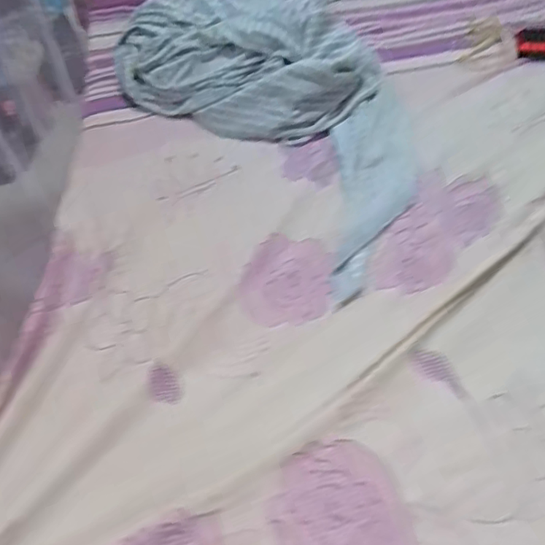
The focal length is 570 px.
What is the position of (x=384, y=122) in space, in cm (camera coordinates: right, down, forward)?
(18.0, -24.1, 91.1)

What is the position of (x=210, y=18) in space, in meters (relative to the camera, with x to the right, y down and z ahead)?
(-0.109, -0.445, 0.996)

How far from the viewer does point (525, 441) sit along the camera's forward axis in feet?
2.045

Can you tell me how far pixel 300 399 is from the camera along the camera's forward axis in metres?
0.658

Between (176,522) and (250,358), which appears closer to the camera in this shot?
(176,522)

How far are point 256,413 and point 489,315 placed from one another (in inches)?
12.40

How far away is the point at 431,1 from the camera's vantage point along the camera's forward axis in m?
1.131

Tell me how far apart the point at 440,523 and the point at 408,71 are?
759mm

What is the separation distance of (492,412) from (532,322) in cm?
13.7

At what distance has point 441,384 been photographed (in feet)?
2.180

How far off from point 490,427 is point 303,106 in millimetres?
559

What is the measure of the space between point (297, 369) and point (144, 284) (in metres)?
0.237

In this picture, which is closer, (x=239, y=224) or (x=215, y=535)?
(x=215, y=535)

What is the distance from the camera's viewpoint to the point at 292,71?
0.914 m

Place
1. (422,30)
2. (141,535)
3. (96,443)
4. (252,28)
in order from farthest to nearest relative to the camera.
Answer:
(422,30) → (252,28) → (96,443) → (141,535)

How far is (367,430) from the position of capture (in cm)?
62.8

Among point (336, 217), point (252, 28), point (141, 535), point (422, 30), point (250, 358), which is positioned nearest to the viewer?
point (141, 535)

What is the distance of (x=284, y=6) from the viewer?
0.949 meters

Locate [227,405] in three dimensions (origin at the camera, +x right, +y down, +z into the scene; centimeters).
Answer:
(-5.2, 15.2, 66.0)

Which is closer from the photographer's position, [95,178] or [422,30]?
[95,178]

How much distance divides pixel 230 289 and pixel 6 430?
12.12 inches

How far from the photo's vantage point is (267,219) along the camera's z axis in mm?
829

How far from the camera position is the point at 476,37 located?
41.41 inches
